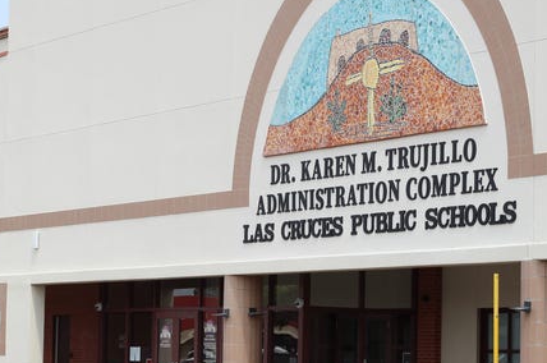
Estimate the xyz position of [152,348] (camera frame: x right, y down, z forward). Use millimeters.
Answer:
(-2886, 3988, 34437)

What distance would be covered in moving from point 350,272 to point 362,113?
5398 mm

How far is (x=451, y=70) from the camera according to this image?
24.5 metres

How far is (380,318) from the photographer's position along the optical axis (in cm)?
3077

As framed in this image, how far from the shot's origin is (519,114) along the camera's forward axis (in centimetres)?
2306

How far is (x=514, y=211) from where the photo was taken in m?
23.0

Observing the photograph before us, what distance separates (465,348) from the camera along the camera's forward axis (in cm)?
2993

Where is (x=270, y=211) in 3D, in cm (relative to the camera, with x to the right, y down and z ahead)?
(-6, 59, 2800)

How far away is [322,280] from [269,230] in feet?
9.23

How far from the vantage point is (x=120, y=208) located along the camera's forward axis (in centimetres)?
3195

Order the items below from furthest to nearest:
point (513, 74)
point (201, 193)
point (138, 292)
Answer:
point (138, 292) → point (201, 193) → point (513, 74)

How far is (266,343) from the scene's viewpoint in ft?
99.9

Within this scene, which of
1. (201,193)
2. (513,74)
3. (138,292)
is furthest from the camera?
(138,292)

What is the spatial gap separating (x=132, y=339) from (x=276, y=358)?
19.8 feet

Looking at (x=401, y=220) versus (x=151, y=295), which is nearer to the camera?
(x=401, y=220)

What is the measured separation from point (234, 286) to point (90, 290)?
9.67 meters

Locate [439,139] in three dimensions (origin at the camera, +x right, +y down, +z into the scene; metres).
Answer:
(2.84, -0.71, 24.60)

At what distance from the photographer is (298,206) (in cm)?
2739

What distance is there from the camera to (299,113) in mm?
27475

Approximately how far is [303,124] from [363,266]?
3.29 metres

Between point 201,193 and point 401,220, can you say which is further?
point 201,193

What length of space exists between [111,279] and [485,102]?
37.4ft
